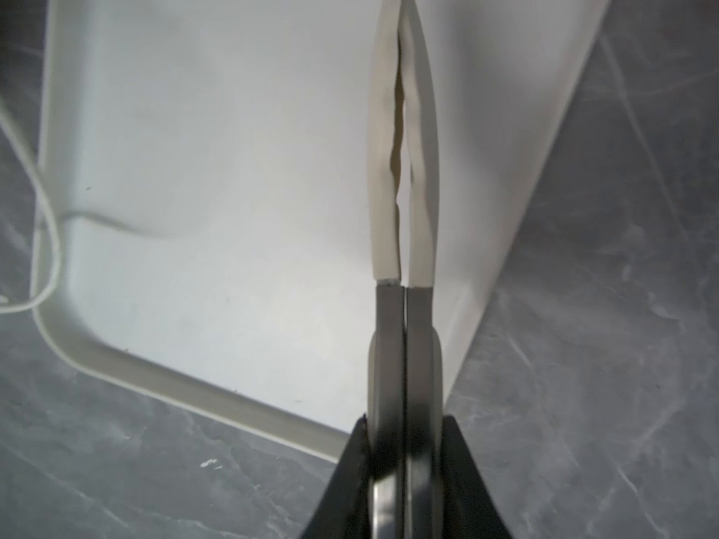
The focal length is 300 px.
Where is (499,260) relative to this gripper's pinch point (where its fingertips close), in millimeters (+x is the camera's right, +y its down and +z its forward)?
(59, -52, 50)

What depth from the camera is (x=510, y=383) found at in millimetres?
160

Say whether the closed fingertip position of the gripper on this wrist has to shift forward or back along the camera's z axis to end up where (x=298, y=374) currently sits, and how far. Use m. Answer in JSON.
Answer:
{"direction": "forward", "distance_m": 0.084}

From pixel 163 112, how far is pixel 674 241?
0.840 feet

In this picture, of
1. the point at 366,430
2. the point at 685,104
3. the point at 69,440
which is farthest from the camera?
the point at 69,440

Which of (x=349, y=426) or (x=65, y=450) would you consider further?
(x=65, y=450)

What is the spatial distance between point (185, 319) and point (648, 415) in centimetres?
26.2

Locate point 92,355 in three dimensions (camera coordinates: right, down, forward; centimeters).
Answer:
(-14.6, 4.4, 19.3)

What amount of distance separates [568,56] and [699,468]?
224mm

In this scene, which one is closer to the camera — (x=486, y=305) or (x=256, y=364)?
(x=486, y=305)

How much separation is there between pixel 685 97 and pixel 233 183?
215 millimetres

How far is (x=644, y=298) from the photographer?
0.136m

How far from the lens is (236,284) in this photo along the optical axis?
0.173m

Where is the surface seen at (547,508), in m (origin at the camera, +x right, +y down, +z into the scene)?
(0.114, 0.136, 0.173)

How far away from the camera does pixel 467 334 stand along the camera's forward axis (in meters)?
0.149

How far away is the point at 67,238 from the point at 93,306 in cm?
3.6

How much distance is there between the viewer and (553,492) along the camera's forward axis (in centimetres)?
17.0

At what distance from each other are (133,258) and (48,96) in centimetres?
7.5

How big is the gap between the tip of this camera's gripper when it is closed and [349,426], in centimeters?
9.6

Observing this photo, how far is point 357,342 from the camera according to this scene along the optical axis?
16.8cm

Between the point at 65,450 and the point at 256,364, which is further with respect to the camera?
the point at 65,450

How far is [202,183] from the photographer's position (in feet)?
0.534

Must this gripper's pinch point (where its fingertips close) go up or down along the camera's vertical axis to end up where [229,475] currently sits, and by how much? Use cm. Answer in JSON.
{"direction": "down", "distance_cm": 7.4}

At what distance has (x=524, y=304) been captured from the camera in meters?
0.149

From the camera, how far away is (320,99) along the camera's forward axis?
142mm

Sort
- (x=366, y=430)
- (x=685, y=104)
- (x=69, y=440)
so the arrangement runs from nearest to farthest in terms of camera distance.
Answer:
(x=366, y=430) → (x=685, y=104) → (x=69, y=440)

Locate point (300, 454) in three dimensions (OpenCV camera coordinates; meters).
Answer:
(-0.034, 0.106, 0.195)
